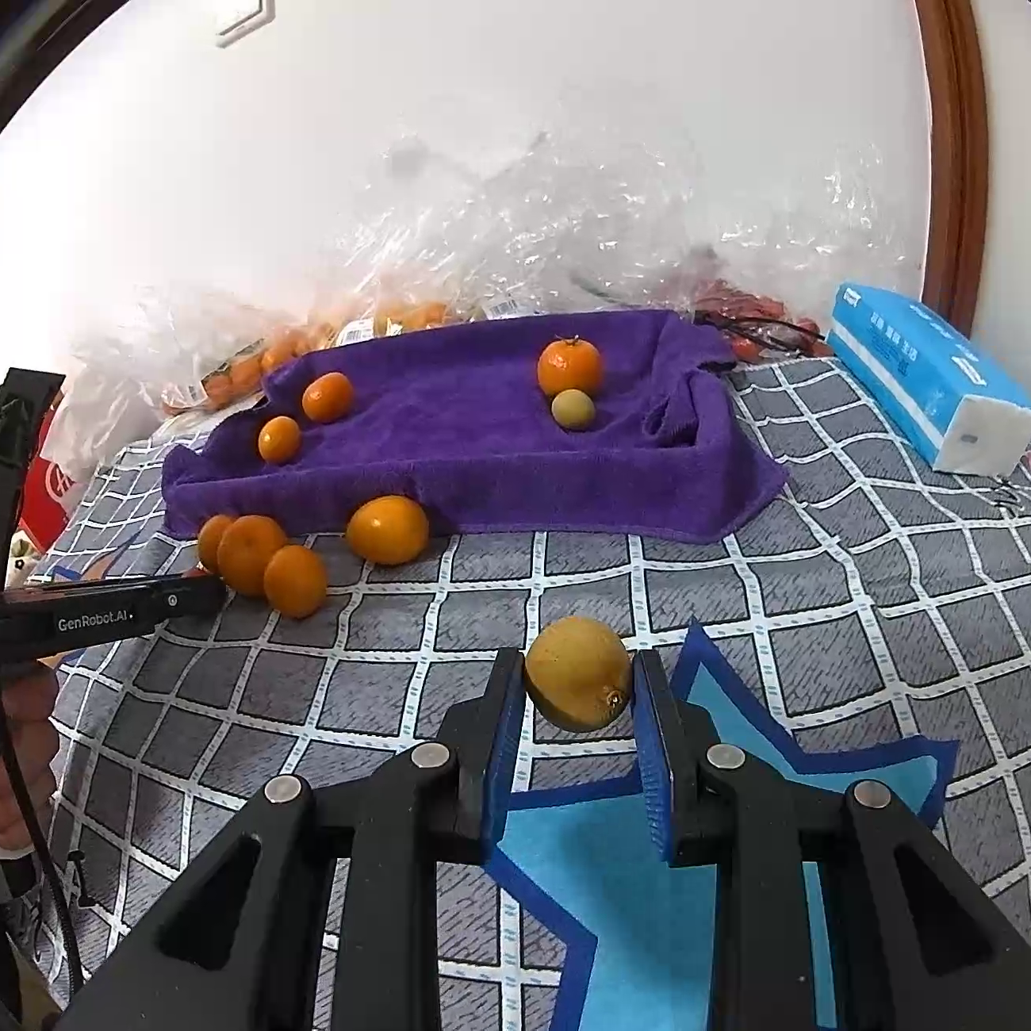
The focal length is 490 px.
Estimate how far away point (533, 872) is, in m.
0.113
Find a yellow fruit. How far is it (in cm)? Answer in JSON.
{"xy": [579, 672], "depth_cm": 10.7}
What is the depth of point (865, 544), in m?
0.189
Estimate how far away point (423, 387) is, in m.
0.354
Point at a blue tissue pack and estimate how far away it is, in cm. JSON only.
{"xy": [933, 381], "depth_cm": 21.0}
